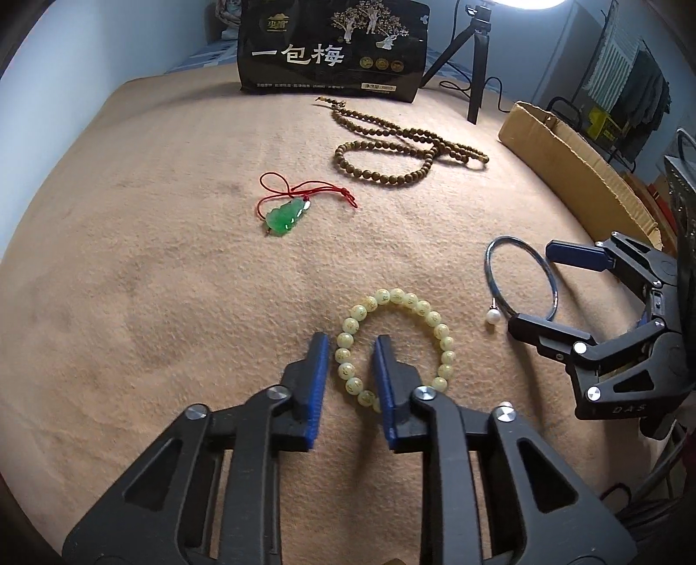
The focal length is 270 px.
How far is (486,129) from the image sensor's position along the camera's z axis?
1.031ft

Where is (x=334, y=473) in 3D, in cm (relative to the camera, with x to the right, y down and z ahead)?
(-0.6, 8.3, 8.9)

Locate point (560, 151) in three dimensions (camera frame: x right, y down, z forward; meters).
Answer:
(0.235, -0.136, 0.205)

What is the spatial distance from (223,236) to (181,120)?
0.647 feet

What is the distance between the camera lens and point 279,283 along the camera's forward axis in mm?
131

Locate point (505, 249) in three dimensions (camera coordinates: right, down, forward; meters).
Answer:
(0.112, -0.018, 0.169)

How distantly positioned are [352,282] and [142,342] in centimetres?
11.5

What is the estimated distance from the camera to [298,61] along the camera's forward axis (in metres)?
0.242

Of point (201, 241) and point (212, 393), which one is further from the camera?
point (201, 241)

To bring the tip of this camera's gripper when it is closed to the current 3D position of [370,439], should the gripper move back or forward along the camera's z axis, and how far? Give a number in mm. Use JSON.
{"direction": "back", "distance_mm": 31}

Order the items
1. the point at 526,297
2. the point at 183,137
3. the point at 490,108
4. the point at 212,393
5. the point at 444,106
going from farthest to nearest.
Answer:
the point at 490,108 → the point at 444,106 → the point at 183,137 → the point at 526,297 → the point at 212,393

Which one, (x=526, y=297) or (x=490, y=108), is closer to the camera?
(x=526, y=297)

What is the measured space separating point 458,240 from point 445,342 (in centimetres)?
7.3

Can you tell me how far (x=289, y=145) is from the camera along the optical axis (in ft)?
0.649

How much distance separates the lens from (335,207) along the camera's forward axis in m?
0.165

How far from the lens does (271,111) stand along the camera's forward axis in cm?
23.3

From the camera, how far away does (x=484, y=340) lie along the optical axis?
0.130m

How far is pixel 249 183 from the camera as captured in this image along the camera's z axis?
167 millimetres

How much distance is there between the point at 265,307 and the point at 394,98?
1.049 feet

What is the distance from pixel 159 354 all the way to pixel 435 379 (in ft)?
0.434

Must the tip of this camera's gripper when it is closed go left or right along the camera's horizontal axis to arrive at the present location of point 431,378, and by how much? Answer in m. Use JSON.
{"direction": "right", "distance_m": 0.040}

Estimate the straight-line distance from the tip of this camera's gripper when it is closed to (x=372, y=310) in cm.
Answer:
2.0

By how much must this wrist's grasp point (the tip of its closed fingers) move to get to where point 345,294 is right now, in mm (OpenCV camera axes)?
(-2, -25, 3)

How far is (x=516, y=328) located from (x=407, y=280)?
71mm

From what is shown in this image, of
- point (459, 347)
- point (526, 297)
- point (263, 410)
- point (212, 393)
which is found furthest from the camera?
point (526, 297)

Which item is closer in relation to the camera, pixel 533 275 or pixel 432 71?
pixel 533 275

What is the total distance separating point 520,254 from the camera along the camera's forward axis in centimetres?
17.0
